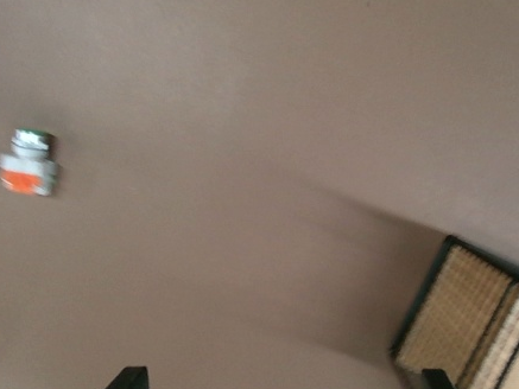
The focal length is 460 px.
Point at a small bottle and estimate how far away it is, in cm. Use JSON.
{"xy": [29, 163], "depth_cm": 45.4}
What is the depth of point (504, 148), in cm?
50.3
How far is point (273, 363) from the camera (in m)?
0.534
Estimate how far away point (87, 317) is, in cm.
51.2
